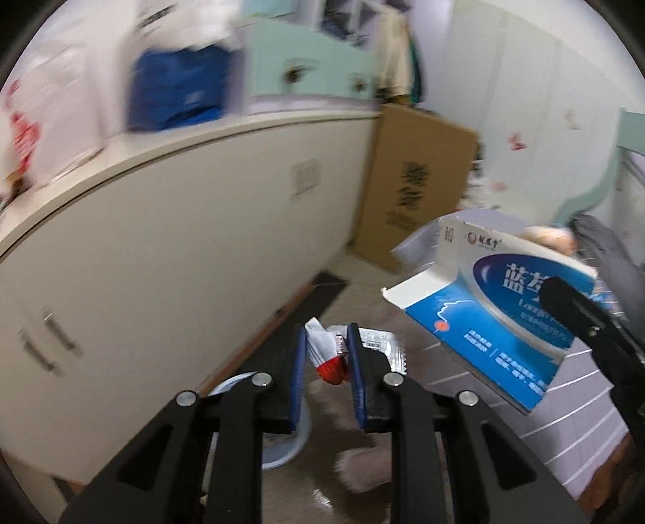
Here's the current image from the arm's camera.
i need the depth for the surface at <376, 150>
(in mm) A rough figure will do.
1001

From this vantage point, how far off is the surface at <127, 281> in mm? A rough figure will do.
347

How far off is the surface at <164, 383> from the surface at <376, 150> in mm? A rough figure will do.
1178

Camera distance of the surface at <516, 191> in mm? A rough figure will do.
1244

Which lies at a shorter distance from the camera: the surface at <164, 383> or the surface at <435, 356>?
surface at <435, 356>

Give me the range from the camera to the surface at <452, 371>. (in mm) A rough figure will do.
176

Depth of the surface at <238, 370> from the viewer in mm? A rough figure will do.
826

Any idea how far the surface at <516, 191> is from the surface at <435, 356> in mm? A rough figure will do.
1710

